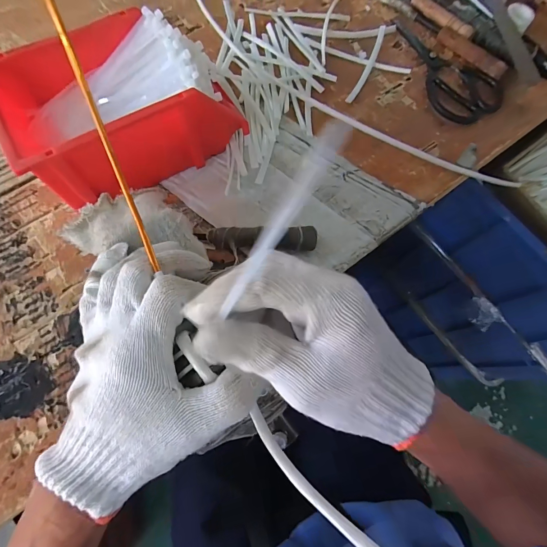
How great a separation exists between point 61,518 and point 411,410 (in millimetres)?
204

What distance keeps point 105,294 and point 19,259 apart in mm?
252

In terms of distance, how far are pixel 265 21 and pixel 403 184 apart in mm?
364

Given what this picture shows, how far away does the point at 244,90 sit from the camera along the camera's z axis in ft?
1.583

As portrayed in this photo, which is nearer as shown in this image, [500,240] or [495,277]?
[500,240]

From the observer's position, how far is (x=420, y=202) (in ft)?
1.454

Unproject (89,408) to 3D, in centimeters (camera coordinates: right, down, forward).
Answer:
(-10.8, 7.9, 18.9)

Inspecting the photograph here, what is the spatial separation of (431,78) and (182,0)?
44.5cm

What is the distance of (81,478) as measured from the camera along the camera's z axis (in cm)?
18.3

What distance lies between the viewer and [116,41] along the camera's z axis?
0.384m

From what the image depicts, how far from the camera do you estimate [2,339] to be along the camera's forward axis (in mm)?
359

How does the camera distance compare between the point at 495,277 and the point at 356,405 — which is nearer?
the point at 356,405

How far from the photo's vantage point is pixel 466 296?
77.5cm

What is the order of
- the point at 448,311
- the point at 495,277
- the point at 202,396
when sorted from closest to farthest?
the point at 202,396, the point at 495,277, the point at 448,311

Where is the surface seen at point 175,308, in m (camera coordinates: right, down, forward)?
(-0.060, 0.021, 0.196)

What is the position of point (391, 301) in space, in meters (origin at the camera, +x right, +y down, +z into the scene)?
(0.399, 0.095, 1.087)

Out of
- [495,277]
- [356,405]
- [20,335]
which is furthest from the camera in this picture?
[495,277]

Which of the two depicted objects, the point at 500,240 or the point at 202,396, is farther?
the point at 500,240

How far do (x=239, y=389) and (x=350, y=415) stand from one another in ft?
0.214

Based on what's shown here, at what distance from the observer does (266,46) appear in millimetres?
524

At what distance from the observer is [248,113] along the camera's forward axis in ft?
1.529

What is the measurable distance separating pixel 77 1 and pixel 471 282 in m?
0.927

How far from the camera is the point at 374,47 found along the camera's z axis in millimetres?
534
